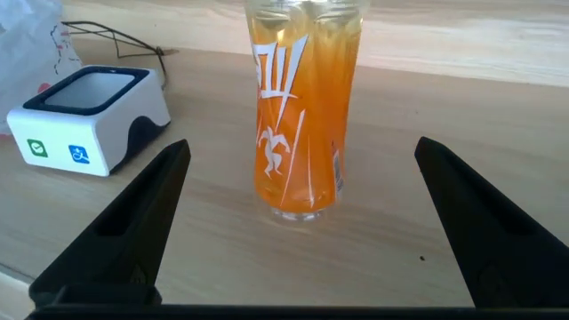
d(pixel (275, 268), the bottle at (302, 124)) (cm): 12.0
d(pixel (24, 137), pixel (241, 253)) (cm): 23.7
d(pixel (340, 280), pixel (97, 118)) (cm): 24.6
